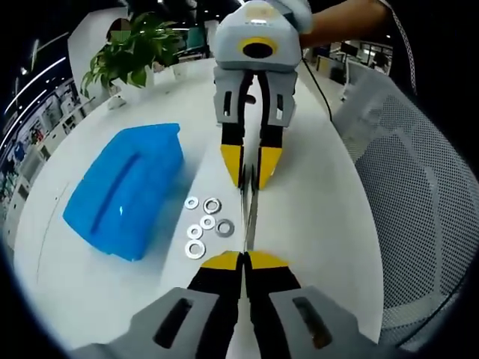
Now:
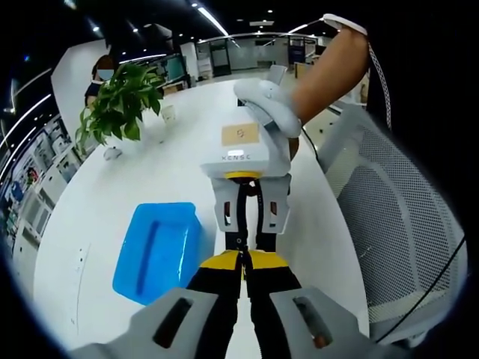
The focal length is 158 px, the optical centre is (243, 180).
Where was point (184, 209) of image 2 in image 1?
[167, 131]
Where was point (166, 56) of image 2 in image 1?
[188, 30]
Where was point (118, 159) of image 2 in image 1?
[121, 108]
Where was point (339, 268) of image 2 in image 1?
[356, 242]
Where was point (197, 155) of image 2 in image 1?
[200, 101]
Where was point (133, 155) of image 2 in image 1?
[137, 103]
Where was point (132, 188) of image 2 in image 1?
hidden
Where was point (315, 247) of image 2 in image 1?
[326, 206]
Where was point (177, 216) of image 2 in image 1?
[159, 144]
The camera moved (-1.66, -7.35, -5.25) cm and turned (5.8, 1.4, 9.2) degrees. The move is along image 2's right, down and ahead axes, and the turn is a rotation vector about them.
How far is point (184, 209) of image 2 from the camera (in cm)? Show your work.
Same point in image 1: (167, 131)
Lens distortion: too large to triangulate
Estimated depth ~ 23.4 cm
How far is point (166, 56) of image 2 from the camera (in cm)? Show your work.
Same point in image 1: (188, 30)
Lens distortion: too large to triangulate
Estimated depth ~ 417.5 cm
